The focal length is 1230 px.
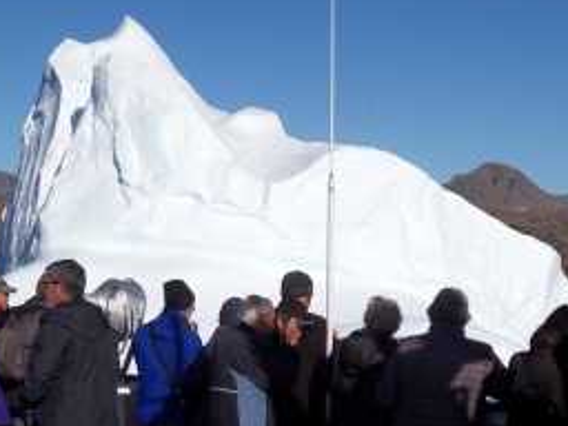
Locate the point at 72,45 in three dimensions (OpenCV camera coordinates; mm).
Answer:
(-4583, -3623, 26672)

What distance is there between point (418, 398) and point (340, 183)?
684 inches

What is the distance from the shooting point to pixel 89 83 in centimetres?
2606

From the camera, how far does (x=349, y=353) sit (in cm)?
675

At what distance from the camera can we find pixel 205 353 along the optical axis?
6.95 m

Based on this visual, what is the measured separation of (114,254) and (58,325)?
1547cm

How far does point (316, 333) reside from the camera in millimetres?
7299

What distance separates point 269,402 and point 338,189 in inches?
663

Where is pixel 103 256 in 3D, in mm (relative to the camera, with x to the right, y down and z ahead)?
(-3169, 754, 21474)

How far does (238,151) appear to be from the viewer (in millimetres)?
25389

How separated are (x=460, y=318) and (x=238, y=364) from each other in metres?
1.20

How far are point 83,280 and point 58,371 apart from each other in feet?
1.81

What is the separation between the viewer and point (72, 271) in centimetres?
636

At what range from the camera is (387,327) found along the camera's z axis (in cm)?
676

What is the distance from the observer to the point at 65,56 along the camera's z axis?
26425 mm

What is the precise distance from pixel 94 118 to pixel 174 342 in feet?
55.7

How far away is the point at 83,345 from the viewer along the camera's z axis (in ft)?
20.3

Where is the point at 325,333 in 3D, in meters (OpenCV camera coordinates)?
(0.24, 0.72, 7.35)
